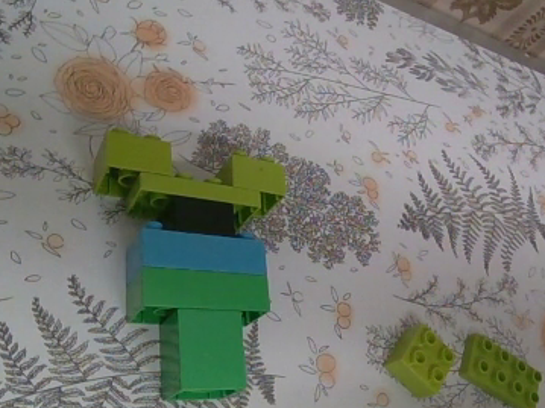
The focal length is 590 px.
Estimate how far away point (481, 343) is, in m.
0.394
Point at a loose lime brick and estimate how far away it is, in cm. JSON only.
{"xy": [419, 361], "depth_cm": 35.5}
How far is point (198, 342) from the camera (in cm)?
27.3
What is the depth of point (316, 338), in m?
0.344
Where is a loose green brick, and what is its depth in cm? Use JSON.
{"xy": [501, 372], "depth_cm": 39.5}
